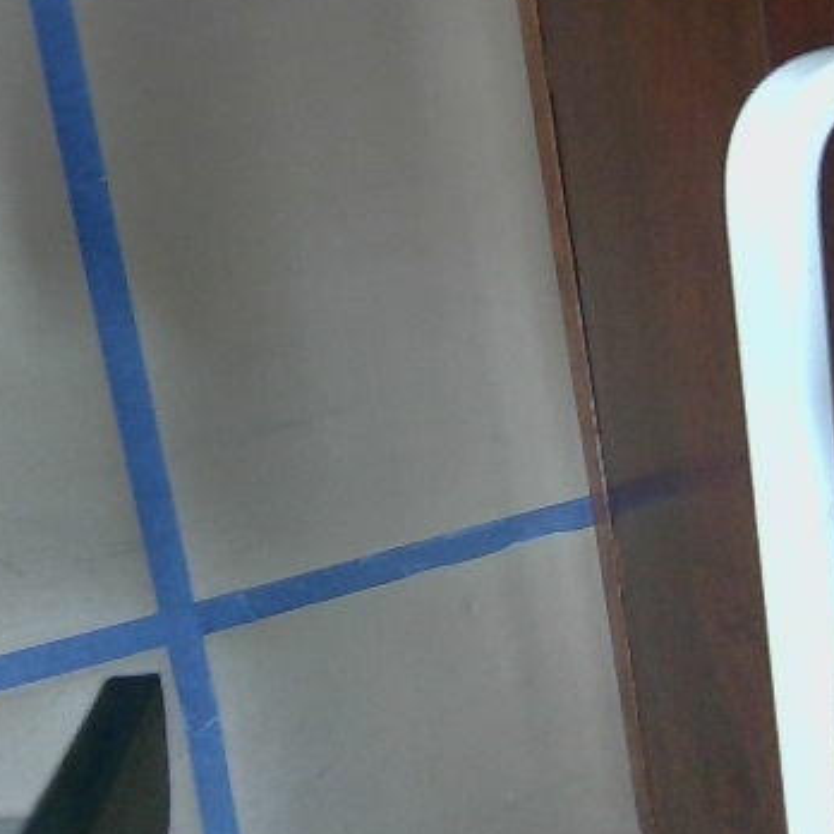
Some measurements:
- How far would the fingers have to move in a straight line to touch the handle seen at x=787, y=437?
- 57 mm
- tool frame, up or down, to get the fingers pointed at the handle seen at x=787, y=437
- up
